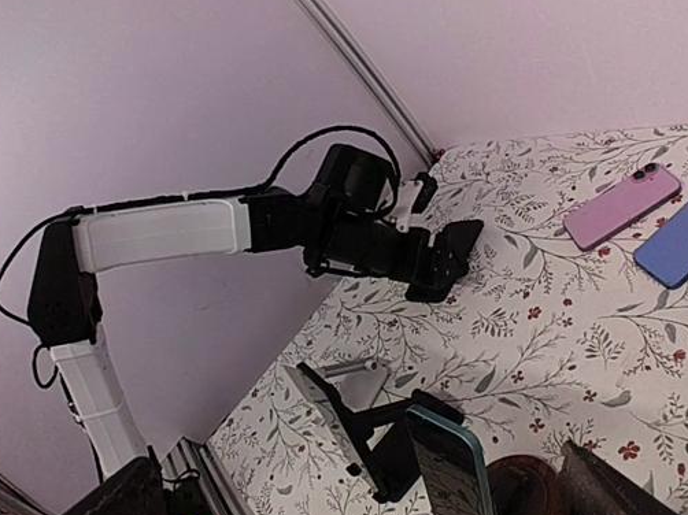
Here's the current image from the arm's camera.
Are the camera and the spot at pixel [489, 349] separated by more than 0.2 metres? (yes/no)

yes

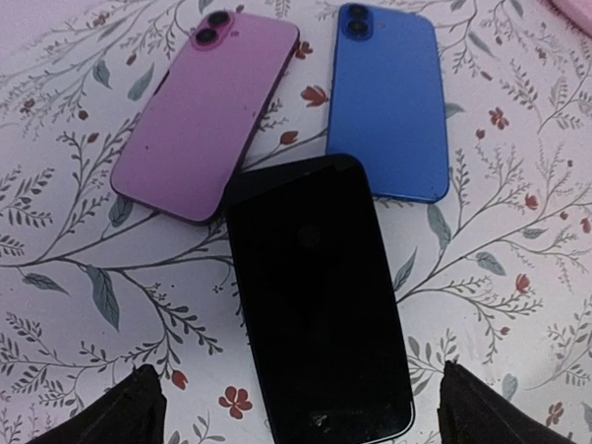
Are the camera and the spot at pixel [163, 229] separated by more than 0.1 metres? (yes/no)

yes

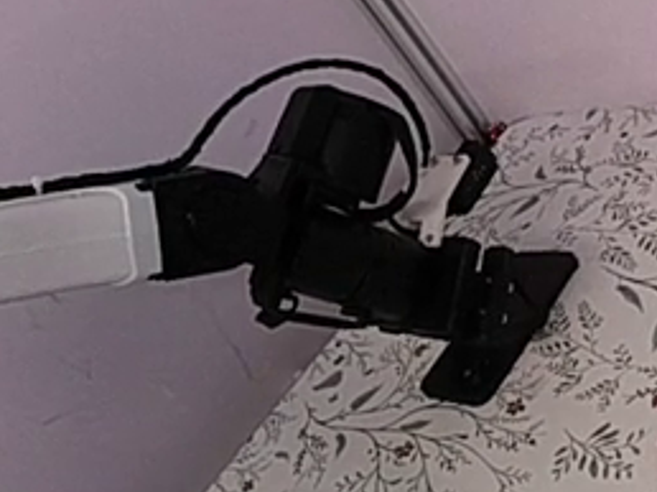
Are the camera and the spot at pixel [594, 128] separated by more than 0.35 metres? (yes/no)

yes

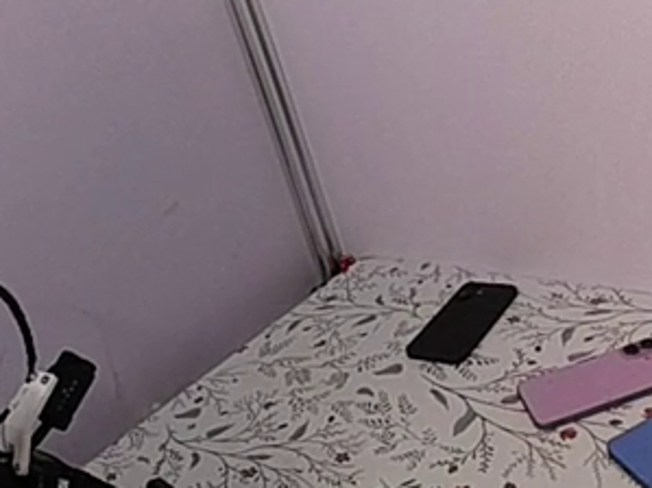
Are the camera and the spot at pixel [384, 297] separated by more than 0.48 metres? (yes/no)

yes

